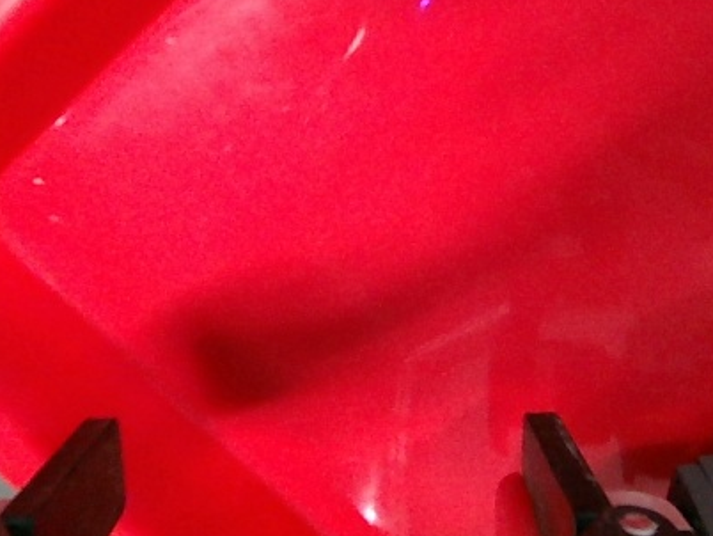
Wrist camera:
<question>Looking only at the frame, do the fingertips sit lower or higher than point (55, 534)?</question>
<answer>higher</answer>
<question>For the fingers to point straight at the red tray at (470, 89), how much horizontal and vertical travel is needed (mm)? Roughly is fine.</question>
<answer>30 millimeters right; 86 millimeters up</answer>
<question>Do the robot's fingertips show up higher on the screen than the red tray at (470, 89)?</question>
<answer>no</answer>
